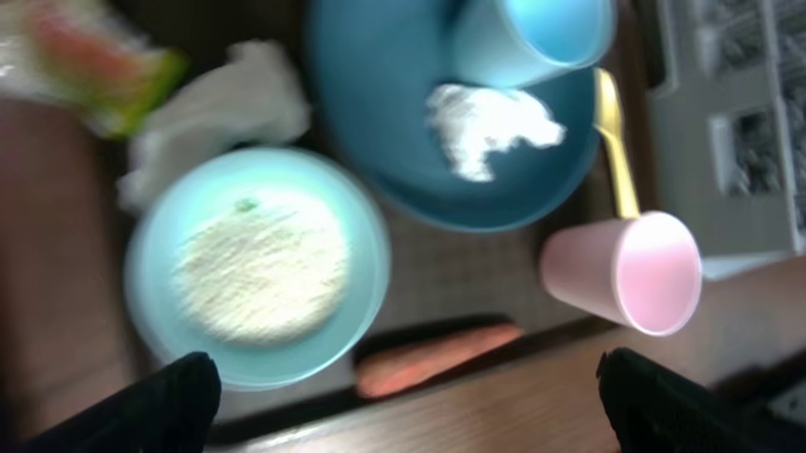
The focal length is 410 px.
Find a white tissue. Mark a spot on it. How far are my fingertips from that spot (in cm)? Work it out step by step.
Where the fingertips would meet: at (402, 372), depth ≈ 9.5 cm
White tissue: at (485, 118), depth ≈ 26.6 cm
Ahead = object depth - fingertip depth = 26.6 - 9.5 = 17.1 cm
Right of the fingertips ≈ 5.2 cm
Down from the fingertips ≈ -10.4 cm
Total distance = √(ahead² + right² + down²) = √(17.1² + 5.2² + (-10.4)²) = 20.7 cm
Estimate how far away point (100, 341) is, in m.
0.219
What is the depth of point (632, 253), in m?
0.284
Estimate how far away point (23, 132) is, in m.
0.209
